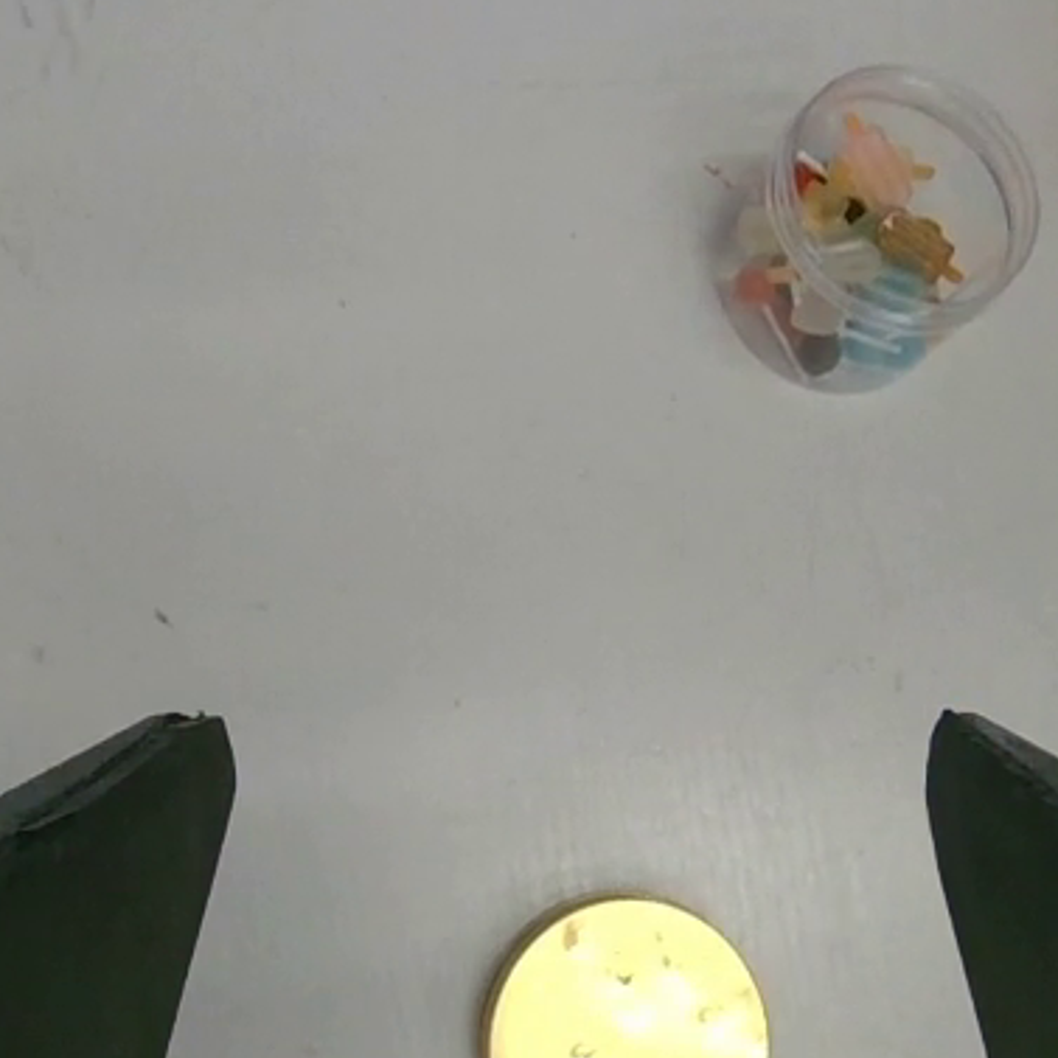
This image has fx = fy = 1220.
Give me the width of the jar near (885, 220), please. (in centimeters) Reply in plain English.
Looks like 10.4 cm.

